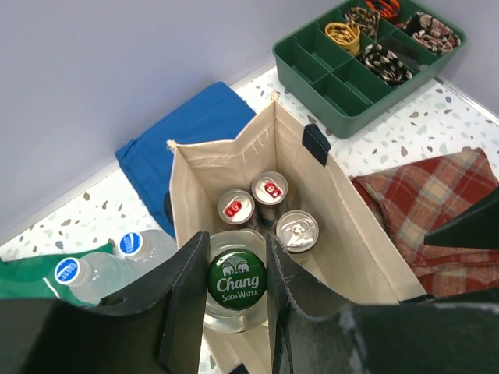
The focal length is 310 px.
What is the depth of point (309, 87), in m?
0.56
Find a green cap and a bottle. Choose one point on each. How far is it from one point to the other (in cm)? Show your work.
Green cap: at (236, 272), depth: about 12.6 cm
Bottle: at (94, 276), depth: about 36.1 cm
Gap across the image: about 19.7 cm
Depth gap = 36.1 - 12.6 = 23.5 cm
Total distance = sqrt(gap across the image^2 + depth gap^2) = sqrt(19.7^2 + 23.5^2) = 30.7 cm
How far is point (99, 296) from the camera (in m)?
0.38
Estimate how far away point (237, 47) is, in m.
0.62
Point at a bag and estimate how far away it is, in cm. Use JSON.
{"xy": [354, 259], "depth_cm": 33.6}
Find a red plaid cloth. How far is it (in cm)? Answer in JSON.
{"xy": [413, 198], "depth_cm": 50.3}
